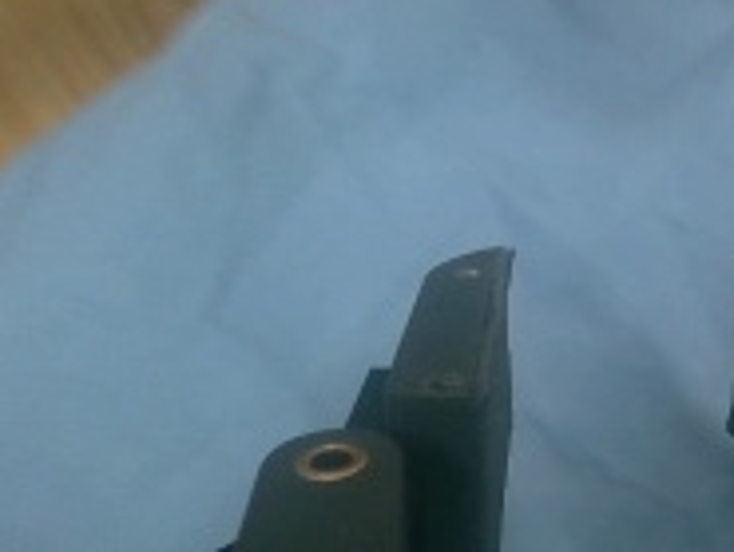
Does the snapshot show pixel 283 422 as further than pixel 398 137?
No

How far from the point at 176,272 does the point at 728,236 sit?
4.49 inches

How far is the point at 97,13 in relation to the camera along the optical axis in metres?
0.27

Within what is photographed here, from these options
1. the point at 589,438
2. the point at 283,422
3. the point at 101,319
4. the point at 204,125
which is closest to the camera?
the point at 589,438

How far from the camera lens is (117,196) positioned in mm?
212

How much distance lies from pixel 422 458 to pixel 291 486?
0.01m

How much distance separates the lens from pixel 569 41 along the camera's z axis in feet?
0.64

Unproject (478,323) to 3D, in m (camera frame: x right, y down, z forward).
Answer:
(0.011, 0.005, 0.086)

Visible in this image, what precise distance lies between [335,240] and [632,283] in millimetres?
64

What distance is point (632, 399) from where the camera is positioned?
14.0cm

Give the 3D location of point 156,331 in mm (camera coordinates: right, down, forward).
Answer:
(-41, 11, 186)

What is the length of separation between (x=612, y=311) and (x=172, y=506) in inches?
3.33

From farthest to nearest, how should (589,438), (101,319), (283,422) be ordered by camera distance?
(101,319)
(283,422)
(589,438)

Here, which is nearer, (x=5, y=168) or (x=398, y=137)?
(x=398, y=137)

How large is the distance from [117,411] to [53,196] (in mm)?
65

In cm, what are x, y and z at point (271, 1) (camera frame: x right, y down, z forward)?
(-2.3, -7.0, 22.9)

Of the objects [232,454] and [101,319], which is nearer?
[232,454]

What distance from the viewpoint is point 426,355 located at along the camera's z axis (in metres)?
0.08

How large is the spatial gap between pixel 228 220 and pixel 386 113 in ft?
0.14

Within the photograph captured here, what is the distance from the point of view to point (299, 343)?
17.4 centimetres

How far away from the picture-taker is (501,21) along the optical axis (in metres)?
0.20

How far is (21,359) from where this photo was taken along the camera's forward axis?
19.2 cm

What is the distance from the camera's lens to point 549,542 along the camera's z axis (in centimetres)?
13.0
